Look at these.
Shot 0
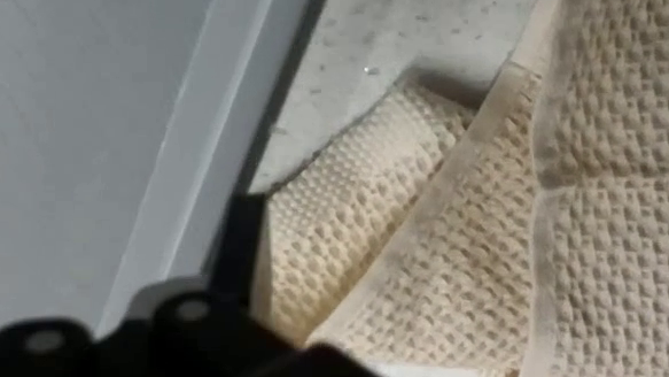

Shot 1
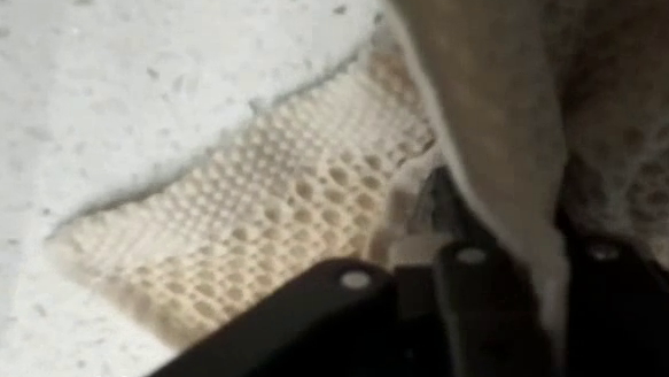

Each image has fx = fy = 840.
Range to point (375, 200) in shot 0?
Point (375, 200) in shot 0 has a depth from the camera of 24.0 cm.
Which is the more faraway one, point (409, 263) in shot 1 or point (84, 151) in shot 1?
Of point (409, 263) in shot 1 and point (84, 151) in shot 1, the one with the larger depth is point (84, 151) in shot 1.
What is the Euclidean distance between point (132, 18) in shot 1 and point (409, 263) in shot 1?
Between point (132, 18) in shot 1 and point (409, 263) in shot 1, the distance is 6.5 cm.
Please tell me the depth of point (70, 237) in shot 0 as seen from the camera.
Point (70, 237) in shot 0 appears at a camera distance of 24.5 cm.
